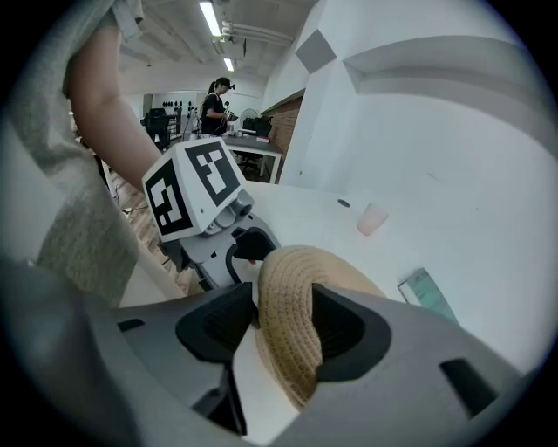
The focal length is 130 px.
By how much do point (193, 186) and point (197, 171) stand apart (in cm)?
1.4

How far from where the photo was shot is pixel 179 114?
10.432ft

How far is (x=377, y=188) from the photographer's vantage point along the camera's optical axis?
49.3 cm

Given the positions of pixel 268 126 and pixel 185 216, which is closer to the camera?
pixel 185 216

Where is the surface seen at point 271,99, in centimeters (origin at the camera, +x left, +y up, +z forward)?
(18.6, 282.2, 244.1)

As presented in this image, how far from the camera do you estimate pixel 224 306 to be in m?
0.064

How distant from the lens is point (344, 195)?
0.666 meters

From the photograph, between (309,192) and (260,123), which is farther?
(260,123)

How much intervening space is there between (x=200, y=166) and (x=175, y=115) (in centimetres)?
590.5

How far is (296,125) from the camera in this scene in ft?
2.985

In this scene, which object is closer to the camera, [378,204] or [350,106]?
[378,204]

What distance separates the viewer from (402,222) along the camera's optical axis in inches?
15.24

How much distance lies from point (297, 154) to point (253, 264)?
85.4cm

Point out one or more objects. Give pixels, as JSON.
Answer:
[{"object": "person", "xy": [214, 105]}]

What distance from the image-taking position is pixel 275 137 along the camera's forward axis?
2.374 metres

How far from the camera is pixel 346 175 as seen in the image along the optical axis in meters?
0.674

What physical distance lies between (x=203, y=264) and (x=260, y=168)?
9.397ft

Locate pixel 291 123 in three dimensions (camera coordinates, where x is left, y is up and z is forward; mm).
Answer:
(-170, 1346, 1601)
